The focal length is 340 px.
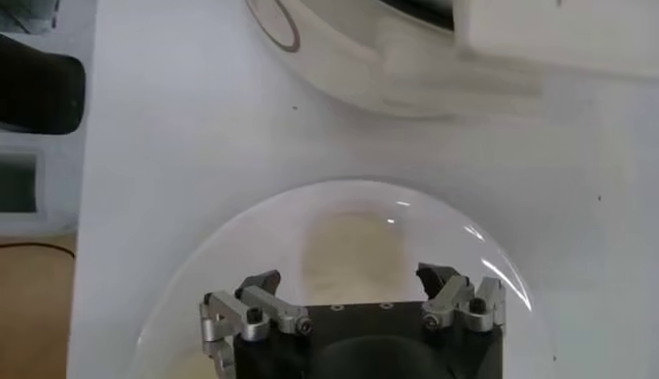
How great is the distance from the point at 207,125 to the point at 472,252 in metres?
0.24

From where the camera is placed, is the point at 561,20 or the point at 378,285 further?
the point at 378,285

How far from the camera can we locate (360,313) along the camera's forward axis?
0.519ft

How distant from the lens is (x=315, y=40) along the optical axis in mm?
218

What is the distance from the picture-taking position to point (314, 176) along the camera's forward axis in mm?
274

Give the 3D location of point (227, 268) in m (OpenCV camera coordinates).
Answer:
(-0.075, 0.052, 0.243)

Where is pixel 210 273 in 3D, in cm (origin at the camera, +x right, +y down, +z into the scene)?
(-8.6, 5.5, 23.9)

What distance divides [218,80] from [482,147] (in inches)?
9.18

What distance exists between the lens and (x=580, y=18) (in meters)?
0.10

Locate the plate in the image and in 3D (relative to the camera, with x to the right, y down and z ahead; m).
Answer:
(237, 247), at (-0.068, 0.037, 0.244)

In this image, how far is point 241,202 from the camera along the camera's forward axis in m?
0.26

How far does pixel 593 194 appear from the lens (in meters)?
0.32

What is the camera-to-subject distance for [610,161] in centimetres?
32.7

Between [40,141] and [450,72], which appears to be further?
[40,141]

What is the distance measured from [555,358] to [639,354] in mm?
88

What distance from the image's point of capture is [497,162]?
1.002 ft

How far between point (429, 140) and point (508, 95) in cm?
13.1

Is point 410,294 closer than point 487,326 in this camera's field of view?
No
